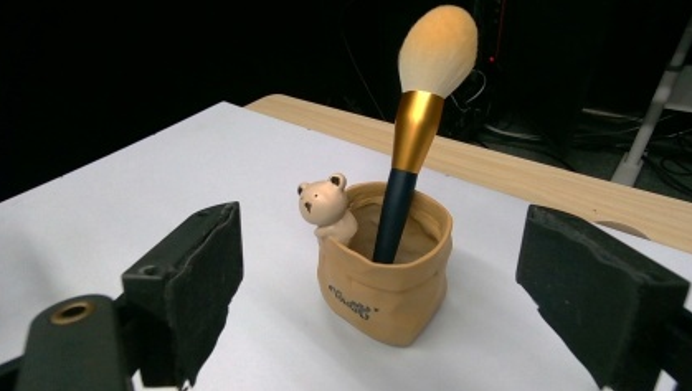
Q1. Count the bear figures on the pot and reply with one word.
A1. One

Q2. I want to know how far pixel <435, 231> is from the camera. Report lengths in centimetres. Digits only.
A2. 22.0

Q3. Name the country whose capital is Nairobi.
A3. Kenya

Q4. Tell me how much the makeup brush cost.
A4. I can't tell the brush's price from the photo.

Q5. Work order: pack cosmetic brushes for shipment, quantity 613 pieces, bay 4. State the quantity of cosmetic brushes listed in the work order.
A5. The work order lists 613 pieces.

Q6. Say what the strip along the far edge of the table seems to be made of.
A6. Light-colored wood

